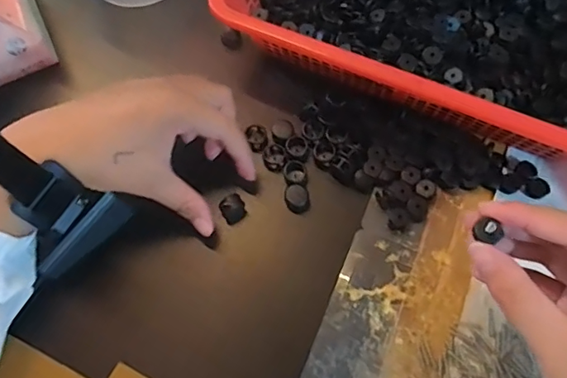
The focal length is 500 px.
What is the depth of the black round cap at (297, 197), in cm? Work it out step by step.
Edges: (297, 184), (297, 214)
Physical size: about 2.2 cm
Size in the image = 214 - 184 = 30 px
Distance = focal length * physical size / size in the image = 500 * 2.2 / 30 = 36.7 cm
